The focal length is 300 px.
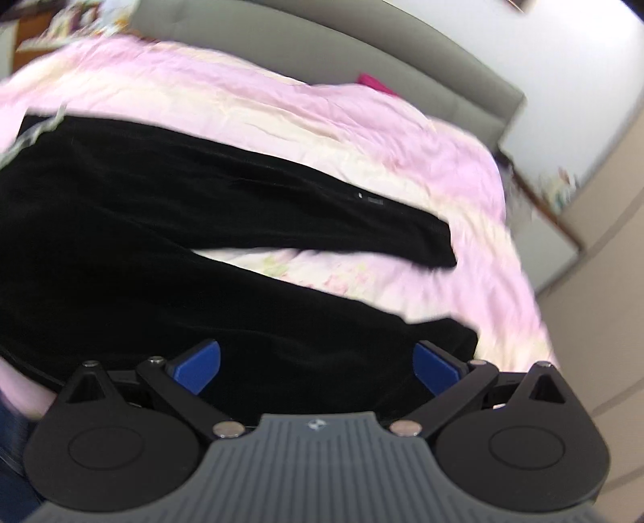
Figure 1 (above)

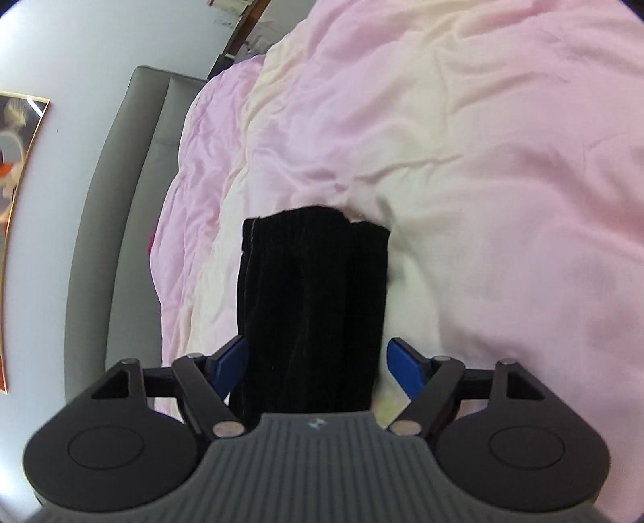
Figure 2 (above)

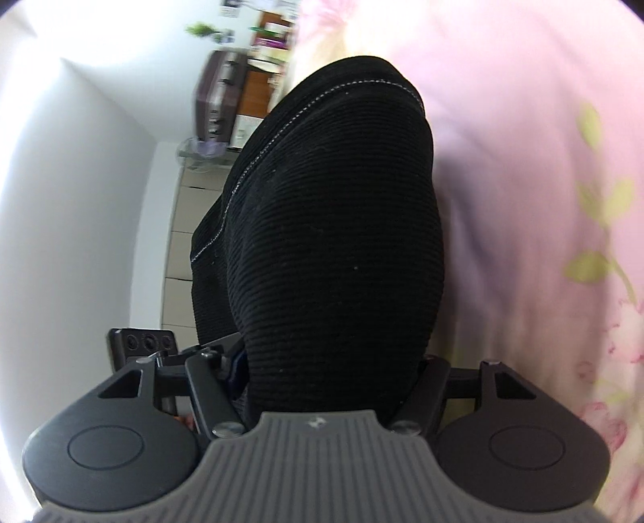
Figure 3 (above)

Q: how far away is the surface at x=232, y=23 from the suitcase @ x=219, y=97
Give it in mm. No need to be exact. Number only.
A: 434
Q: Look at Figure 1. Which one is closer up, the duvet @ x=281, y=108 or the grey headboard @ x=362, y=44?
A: duvet
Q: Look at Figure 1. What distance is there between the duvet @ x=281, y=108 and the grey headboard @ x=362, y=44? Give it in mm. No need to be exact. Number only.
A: 589
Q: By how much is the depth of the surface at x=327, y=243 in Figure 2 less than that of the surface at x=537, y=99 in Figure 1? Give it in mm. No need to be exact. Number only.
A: 841
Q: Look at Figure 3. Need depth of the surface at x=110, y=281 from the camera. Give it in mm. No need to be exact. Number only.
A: 2215
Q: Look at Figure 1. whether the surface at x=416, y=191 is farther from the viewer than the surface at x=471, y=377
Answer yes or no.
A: yes
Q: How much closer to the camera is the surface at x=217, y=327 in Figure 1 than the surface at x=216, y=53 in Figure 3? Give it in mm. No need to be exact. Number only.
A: 1024
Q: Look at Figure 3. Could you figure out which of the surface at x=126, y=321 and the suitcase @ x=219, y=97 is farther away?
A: surface at x=126, y=321
